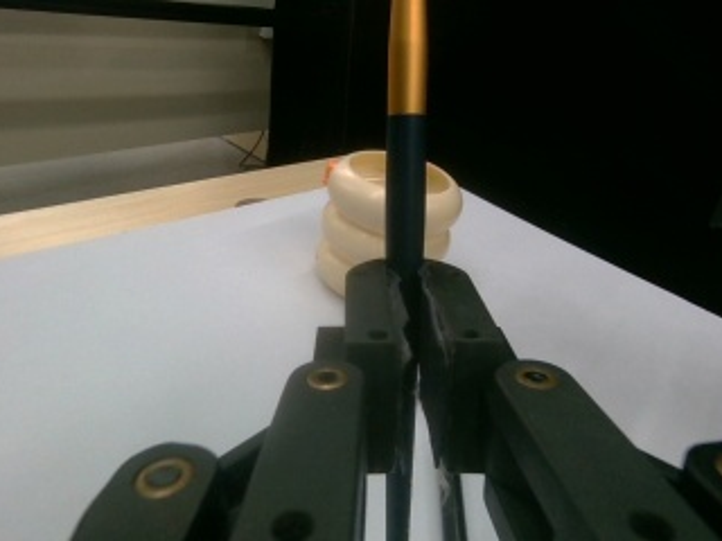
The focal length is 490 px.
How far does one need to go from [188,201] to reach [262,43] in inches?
57.09

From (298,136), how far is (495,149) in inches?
26.45

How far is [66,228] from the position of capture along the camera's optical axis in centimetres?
43.0

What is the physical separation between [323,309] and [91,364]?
0.519ft

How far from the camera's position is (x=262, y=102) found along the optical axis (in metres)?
1.877

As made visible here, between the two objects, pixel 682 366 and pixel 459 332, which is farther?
pixel 682 366

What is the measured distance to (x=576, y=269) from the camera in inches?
20.12

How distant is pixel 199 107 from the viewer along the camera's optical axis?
1678 millimetres

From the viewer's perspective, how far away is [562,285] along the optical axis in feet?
1.568

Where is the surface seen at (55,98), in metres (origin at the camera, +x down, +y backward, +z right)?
(-0.475, -1.330, -0.841)

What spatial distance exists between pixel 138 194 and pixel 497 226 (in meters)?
0.392

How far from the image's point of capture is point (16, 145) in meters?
1.318

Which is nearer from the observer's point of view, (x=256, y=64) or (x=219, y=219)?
(x=219, y=219)

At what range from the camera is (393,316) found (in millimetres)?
73

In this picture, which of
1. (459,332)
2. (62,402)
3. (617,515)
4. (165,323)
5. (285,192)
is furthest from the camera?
(285,192)

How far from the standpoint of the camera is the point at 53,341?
0.292 m

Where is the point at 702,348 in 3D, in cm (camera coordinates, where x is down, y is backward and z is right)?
(6.8, -42.9, 30.0)

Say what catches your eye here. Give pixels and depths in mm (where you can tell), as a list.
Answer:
- gold band (409, 55)
- handle (402, 183): 85 mm
